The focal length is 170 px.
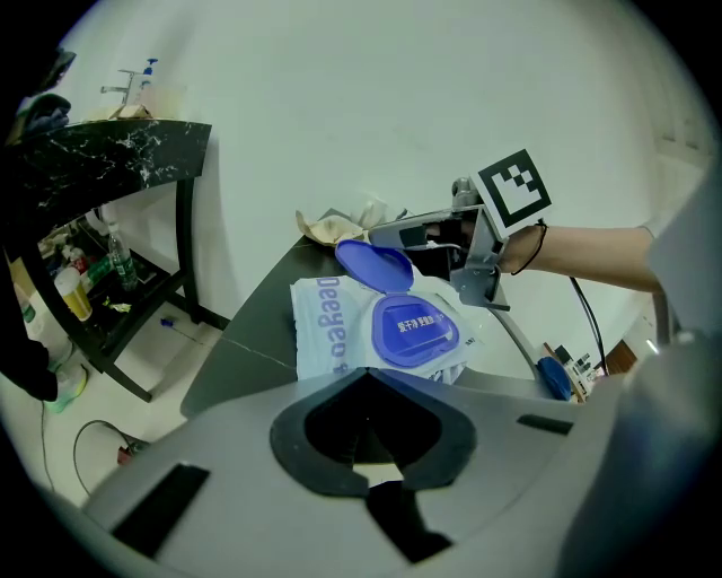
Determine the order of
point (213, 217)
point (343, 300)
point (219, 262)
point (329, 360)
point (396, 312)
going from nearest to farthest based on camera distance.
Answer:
point (329, 360), point (343, 300), point (396, 312), point (213, 217), point (219, 262)

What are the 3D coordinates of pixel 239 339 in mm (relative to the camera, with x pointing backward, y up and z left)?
(-89, -32, 75)

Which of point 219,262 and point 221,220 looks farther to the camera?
point 219,262

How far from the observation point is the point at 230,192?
0.377m

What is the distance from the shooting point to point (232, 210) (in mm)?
408

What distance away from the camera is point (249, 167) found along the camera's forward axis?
13.58 inches

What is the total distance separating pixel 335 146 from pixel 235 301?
682 millimetres

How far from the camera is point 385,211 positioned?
40.9 centimetres

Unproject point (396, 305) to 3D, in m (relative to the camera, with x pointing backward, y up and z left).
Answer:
(-0.144, -0.016, -0.029)

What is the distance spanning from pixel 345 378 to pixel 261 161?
51.3cm

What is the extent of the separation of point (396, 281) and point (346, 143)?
0.373 meters

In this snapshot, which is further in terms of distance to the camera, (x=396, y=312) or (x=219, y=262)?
(x=219, y=262)

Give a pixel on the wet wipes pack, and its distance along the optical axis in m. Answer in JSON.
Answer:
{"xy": [328, 327], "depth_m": 0.101}

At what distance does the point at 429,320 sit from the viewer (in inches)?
5.90

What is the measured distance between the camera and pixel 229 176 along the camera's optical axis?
0.350 meters

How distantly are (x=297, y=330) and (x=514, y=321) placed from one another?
3.516 feet

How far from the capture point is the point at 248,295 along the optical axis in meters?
0.599

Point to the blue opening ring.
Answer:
[416,332]

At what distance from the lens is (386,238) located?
0.179 metres
